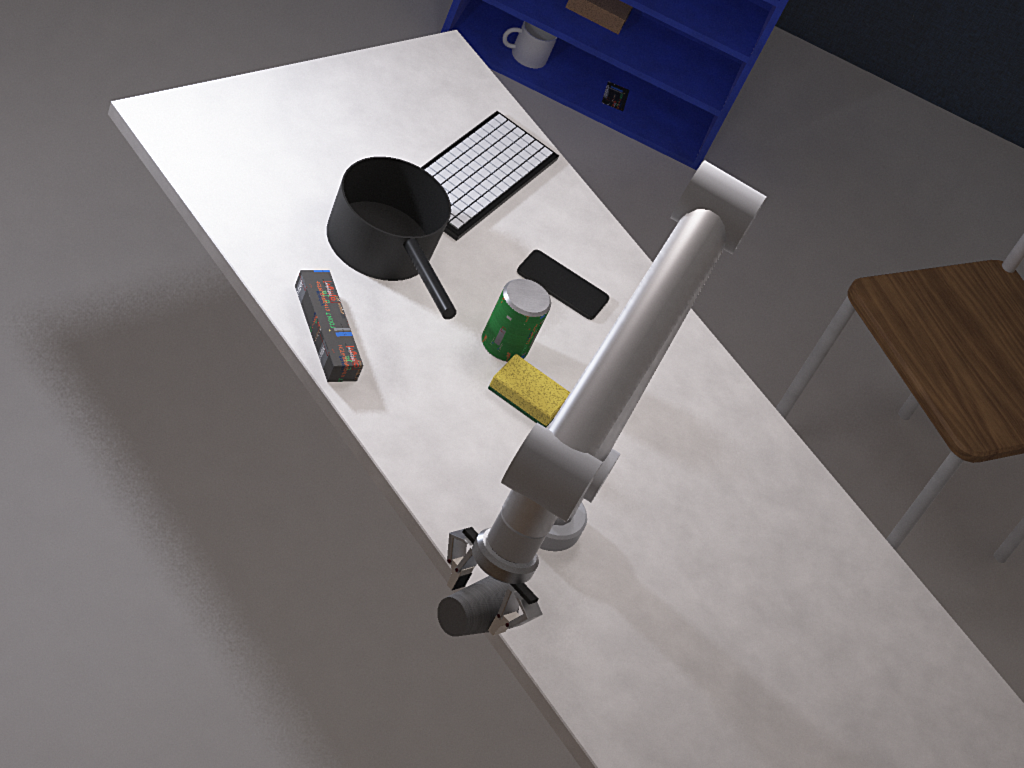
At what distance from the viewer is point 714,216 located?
8.149ft

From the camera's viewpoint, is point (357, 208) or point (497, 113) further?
point (497, 113)

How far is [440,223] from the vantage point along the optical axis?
3257 millimetres

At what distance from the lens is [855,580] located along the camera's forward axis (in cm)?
312.8

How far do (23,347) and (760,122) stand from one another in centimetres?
197.2

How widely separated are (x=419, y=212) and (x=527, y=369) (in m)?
0.330

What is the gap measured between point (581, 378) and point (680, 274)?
170mm

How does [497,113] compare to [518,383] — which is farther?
[497,113]

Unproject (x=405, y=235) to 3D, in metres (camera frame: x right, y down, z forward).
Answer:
(-0.162, -0.226, 3.291)

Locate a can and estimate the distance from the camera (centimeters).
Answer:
(516, 319), 312.0 centimeters

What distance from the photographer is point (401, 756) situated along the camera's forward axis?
3.600m

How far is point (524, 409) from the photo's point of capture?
3.122 m

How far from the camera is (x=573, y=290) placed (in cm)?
332.7

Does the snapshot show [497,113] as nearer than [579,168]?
Yes

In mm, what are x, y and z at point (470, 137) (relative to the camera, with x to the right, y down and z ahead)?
(-67, -397, 3474)

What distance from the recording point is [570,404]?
2383mm

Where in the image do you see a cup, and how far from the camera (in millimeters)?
(472, 608), 2442 millimeters

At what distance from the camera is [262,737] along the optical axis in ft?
11.601

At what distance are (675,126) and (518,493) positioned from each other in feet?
8.888
